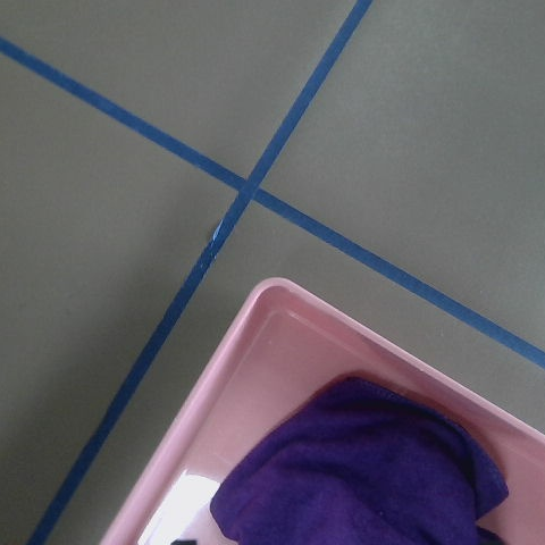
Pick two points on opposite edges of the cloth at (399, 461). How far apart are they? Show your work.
Physical span: about 16.3 cm
Opposite edges: (241, 461), (492, 461)
Apparent span = 492 - 241 = 251 px
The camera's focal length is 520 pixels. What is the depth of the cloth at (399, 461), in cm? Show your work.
Distance from the camera = focal length * physical span / apparent span = 520 * 16.3 / 251 = 33.8 cm
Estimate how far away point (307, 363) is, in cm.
36.1
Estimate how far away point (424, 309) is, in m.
0.369
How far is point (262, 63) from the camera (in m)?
0.386
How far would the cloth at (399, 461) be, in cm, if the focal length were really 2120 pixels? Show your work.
Distance from the camera = focal length * physical span / apparent span = 2120 * 16.3 / 251 = 137.7 cm
